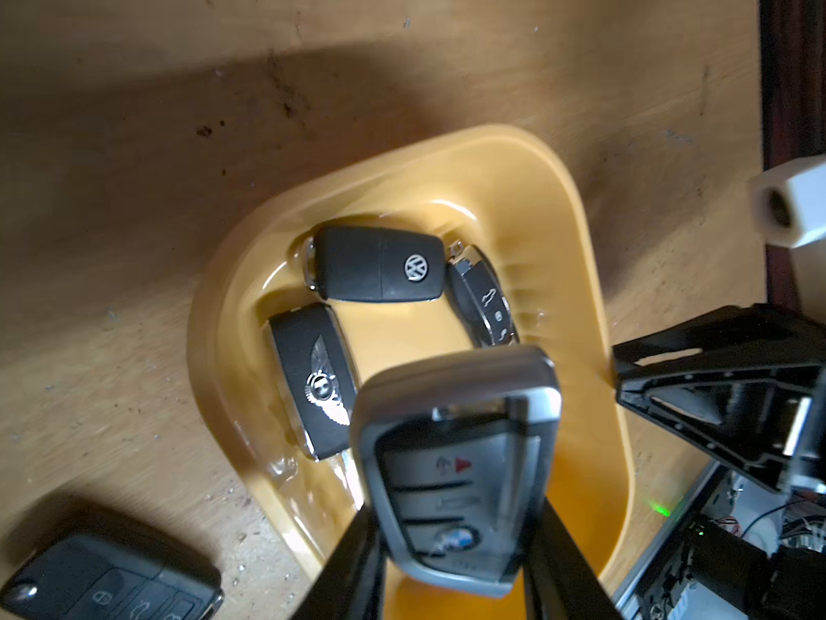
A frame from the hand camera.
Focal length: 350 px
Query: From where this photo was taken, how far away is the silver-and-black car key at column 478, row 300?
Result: 0.191 m
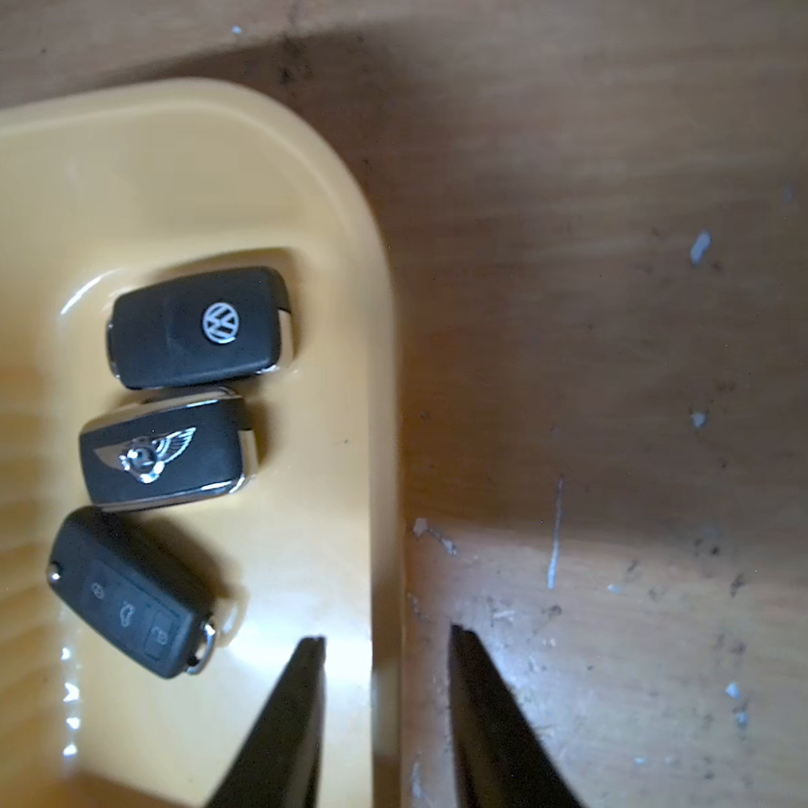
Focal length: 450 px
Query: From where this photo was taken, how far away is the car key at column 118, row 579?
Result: 0.146 m
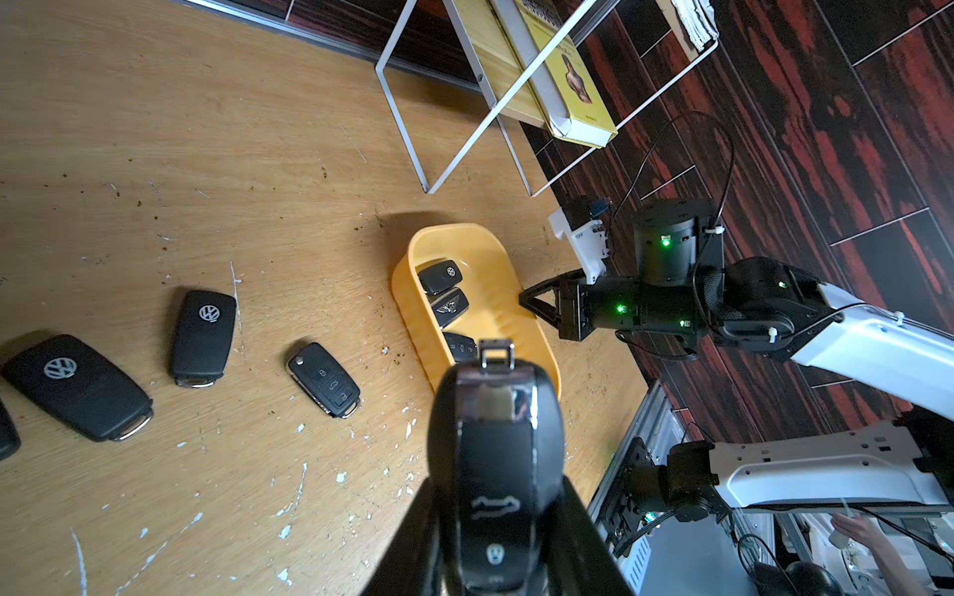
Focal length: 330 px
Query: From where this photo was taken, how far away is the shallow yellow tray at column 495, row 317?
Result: 0.479 m
